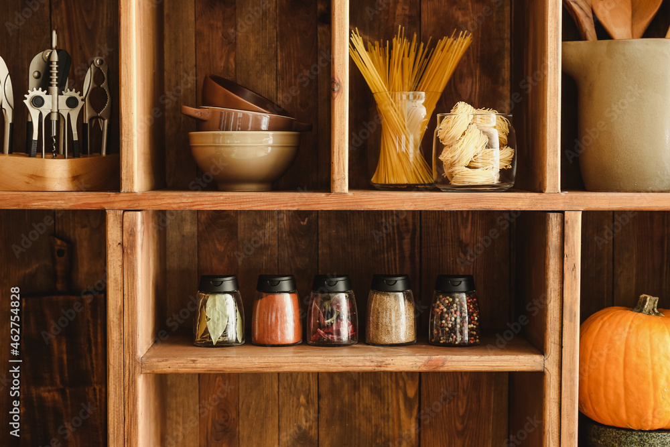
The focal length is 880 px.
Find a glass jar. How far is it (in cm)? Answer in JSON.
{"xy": [403, 140], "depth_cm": 129.6}
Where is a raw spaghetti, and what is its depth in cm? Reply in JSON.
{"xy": [405, 96], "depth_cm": 129.0}
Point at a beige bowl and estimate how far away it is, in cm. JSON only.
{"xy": [244, 158], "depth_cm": 125.3}
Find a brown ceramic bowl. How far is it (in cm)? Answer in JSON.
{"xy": [240, 120], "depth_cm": 125.2}
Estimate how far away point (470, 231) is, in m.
1.42
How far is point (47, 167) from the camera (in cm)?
123.9
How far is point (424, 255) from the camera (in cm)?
141.8
